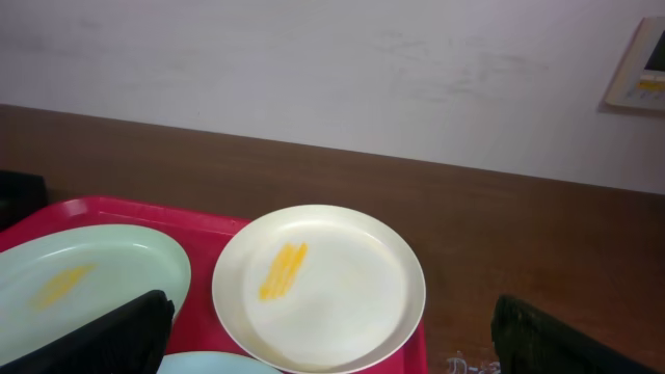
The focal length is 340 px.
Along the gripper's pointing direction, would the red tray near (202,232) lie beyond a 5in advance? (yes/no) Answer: yes
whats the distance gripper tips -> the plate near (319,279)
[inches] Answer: 9.1in
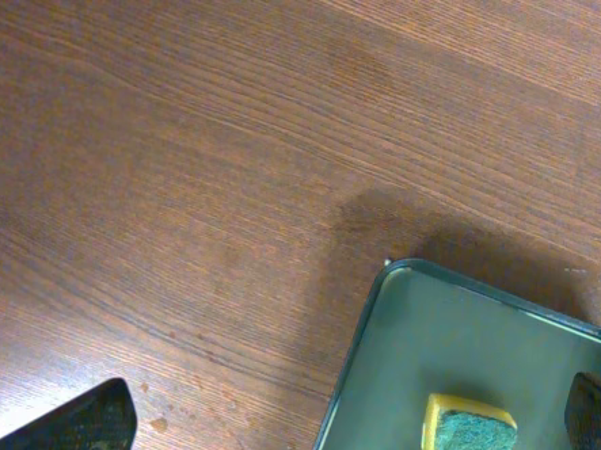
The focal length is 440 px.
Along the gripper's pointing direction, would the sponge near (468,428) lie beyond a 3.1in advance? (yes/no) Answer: yes
